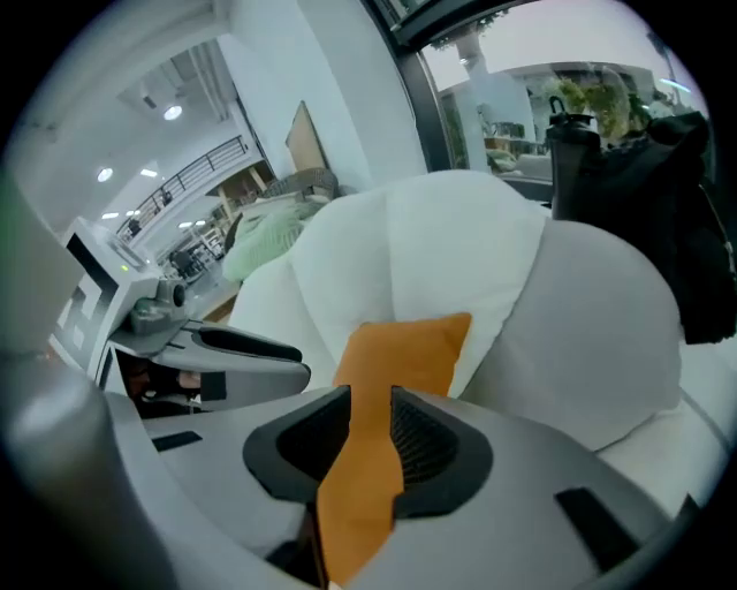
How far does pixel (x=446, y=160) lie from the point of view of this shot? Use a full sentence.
Pixel (x=446, y=160) lies at roughly 21 in from the camera.
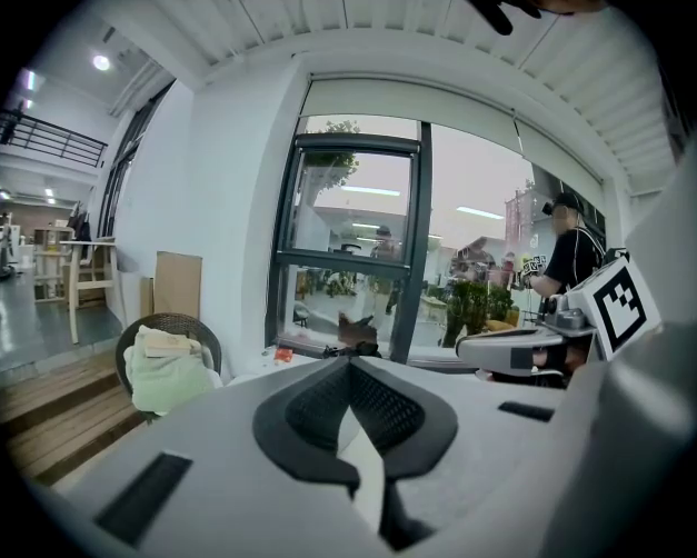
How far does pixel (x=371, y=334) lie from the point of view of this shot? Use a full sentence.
Pixel (x=371, y=334) lies at roughly 46 in from the camera.
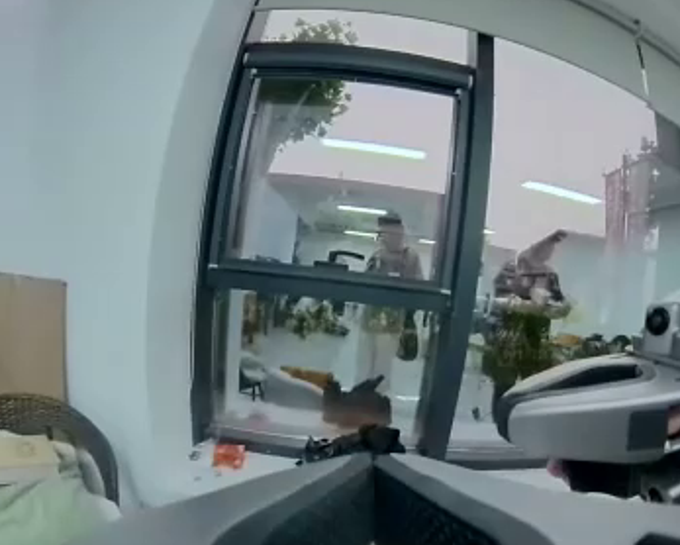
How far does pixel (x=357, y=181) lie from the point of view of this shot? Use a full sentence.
Pixel (x=357, y=181) lies at roughly 42 in from the camera.
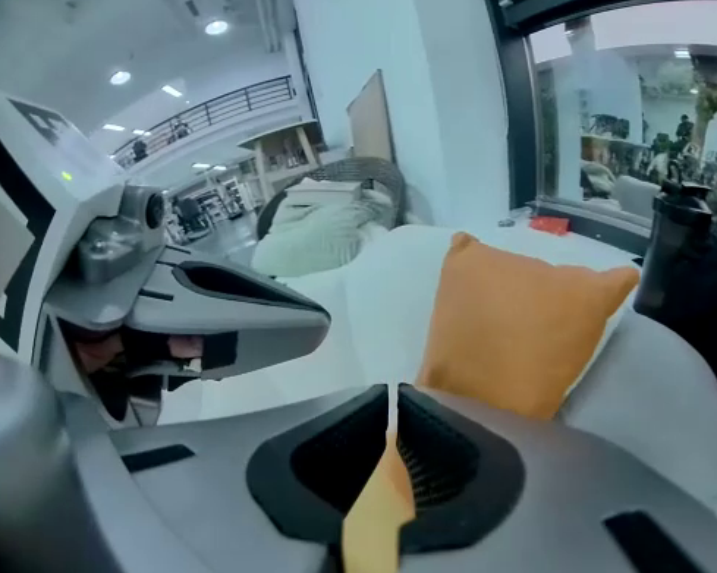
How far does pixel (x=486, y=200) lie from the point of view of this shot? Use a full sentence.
Pixel (x=486, y=200) lies at roughly 22 in from the camera.
